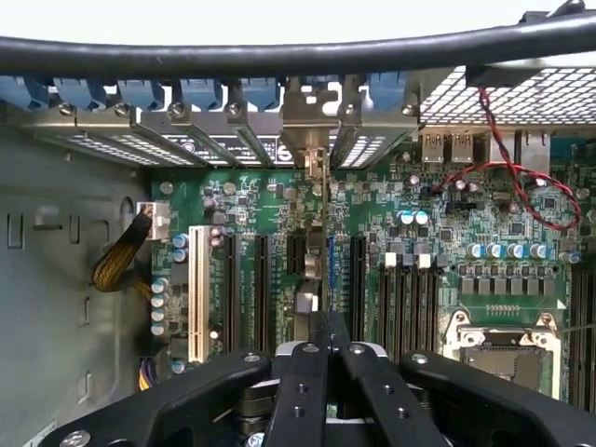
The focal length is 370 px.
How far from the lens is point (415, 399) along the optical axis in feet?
0.272

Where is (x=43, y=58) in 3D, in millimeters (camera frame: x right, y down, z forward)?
(-61, -41, 87)

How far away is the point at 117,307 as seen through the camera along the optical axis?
0.218 m

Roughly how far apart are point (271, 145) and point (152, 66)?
89 mm

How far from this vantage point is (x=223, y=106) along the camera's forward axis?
0.130m

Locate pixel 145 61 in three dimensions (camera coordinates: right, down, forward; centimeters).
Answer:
(-3.7, -4.0, 8.8)

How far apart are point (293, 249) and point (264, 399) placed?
5.39 inches

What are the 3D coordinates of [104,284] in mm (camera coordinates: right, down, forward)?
(-95, 28, 180)

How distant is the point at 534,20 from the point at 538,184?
0.551ft

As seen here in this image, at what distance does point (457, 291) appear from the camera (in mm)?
237

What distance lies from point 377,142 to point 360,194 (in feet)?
0.283

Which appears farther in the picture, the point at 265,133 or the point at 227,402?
the point at 265,133

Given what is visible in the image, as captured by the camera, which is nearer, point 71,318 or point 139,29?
point 139,29

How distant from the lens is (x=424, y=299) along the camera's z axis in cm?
23.5

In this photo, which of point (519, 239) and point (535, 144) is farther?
point (519, 239)

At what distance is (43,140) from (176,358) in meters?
0.153

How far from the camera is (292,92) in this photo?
0.127m

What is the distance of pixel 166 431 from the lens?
8.1 centimetres

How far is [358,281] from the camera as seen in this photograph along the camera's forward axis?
9.15 inches

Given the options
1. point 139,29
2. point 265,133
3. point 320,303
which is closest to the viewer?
point 139,29

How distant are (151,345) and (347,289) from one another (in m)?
0.138

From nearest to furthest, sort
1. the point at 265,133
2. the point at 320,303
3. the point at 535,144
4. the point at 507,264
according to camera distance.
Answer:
the point at 265,133, the point at 320,303, the point at 535,144, the point at 507,264

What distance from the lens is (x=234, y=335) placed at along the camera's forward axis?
0.782 feet
